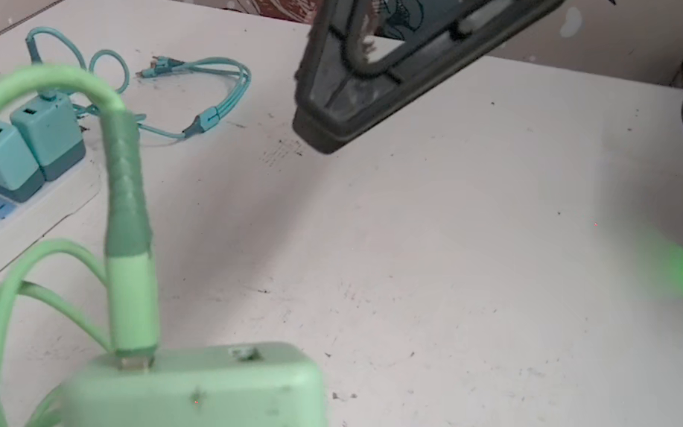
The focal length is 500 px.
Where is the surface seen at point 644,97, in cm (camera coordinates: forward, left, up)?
(54.2, -24.9, 8.7)

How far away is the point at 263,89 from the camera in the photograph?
0.509 meters

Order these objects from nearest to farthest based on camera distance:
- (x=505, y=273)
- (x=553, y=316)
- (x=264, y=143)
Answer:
(x=553, y=316) → (x=505, y=273) → (x=264, y=143)

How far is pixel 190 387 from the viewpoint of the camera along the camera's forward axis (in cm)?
6.6

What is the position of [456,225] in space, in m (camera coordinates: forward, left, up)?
(0.387, -0.074, -0.010)

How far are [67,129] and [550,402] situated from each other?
13.27 inches

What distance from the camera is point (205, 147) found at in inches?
16.91

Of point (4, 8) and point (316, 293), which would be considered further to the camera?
point (4, 8)

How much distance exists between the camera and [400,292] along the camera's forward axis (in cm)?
33.3

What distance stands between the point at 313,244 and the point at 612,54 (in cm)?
42.8

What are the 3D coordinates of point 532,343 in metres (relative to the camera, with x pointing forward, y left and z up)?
(0.317, -0.102, -0.071)

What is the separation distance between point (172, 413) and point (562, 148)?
1.488ft

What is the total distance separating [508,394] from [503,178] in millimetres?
184

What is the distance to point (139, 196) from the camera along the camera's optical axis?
2.98 inches

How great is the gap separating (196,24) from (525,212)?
42.6 centimetres

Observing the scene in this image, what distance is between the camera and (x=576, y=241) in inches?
15.27

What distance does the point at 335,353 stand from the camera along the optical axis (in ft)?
0.954

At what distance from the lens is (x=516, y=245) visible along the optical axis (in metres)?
0.378

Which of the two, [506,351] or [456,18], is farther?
[506,351]

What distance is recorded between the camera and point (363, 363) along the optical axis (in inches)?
11.39

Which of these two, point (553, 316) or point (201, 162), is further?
point (201, 162)

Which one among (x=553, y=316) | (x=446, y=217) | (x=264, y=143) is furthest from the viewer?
(x=264, y=143)

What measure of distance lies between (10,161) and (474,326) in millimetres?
305
